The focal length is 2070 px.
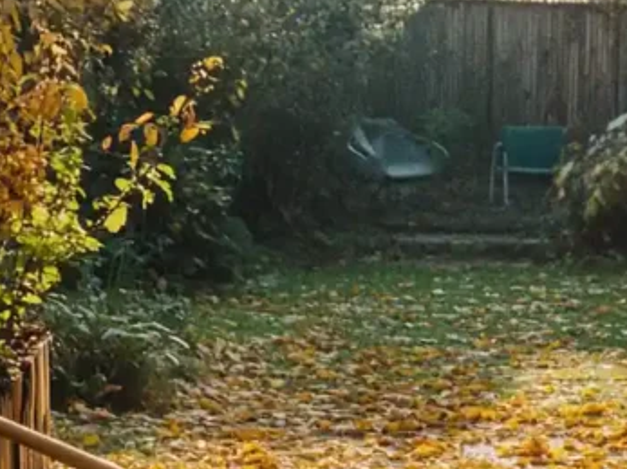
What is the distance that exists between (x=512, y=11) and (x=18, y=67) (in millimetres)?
13439

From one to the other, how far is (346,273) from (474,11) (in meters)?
5.17

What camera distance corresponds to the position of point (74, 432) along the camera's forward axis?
911 centimetres

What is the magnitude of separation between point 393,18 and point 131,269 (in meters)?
5.48

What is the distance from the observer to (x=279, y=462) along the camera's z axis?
886 centimetres

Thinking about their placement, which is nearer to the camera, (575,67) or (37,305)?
(37,305)

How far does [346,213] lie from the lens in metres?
18.1

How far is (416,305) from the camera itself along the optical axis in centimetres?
1431

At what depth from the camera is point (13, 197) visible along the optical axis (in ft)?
24.1

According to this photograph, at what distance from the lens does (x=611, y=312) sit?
13.8m

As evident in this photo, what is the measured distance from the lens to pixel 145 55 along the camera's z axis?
1414cm

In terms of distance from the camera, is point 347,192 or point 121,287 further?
point 347,192

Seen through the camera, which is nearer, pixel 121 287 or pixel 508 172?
pixel 121 287

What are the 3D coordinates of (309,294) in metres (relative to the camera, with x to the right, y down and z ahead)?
(-0.02, 0.43, 14.81)

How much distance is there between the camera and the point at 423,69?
67.4 ft

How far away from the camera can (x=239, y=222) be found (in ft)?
52.2

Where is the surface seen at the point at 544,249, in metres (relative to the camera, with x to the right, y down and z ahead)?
(1.92, 0.13, 17.09)

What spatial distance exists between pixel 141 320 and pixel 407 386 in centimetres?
147

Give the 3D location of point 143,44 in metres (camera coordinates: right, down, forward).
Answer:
(-1.19, -1.34, 14.69)

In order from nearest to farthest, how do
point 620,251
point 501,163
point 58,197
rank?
point 58,197 → point 620,251 → point 501,163

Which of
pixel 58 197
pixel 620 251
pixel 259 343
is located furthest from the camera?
pixel 620 251

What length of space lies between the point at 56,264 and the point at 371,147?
10.5 meters

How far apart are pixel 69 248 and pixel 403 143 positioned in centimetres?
1153
